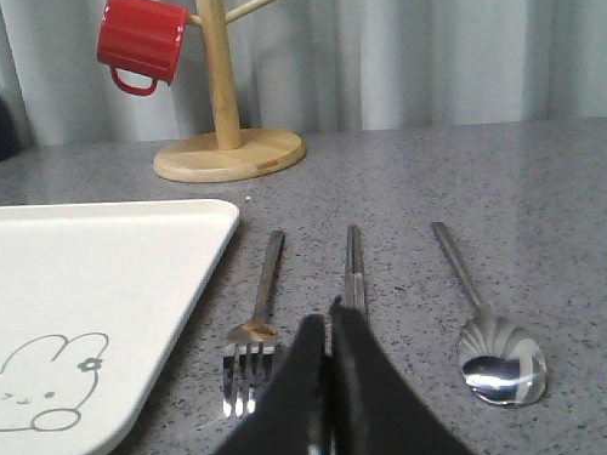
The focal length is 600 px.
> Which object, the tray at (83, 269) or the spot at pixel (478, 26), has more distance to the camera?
The spot at pixel (478, 26)
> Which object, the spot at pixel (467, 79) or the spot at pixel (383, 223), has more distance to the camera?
The spot at pixel (467, 79)
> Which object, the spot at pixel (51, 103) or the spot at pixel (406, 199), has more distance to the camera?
The spot at pixel (51, 103)
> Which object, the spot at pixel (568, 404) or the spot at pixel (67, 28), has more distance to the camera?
The spot at pixel (67, 28)
